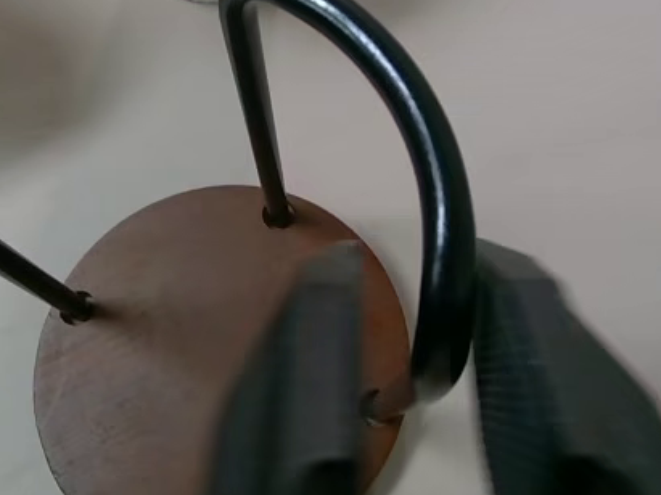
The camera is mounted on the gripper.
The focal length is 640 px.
From the camera's viewpoint, the closer of the spot at pixel (150,317) and the spot at pixel (443,132) is the spot at pixel (443,132).
Between the spot at pixel (555,400) and the spot at pixel (139,275), the one that lies farther from the camera is the spot at pixel (139,275).
The distance from the camera to the spot at pixel (216,241) is 19.4 centimetres.
The depth of the spot at pixel (86,140) is 20.7 centimetres.
The spot at pixel (10,471) lies at roughly 17.9 centimetres from the camera.
The spot at pixel (86,140) and the spot at pixel (150,317) are 6.6 centimetres apart.
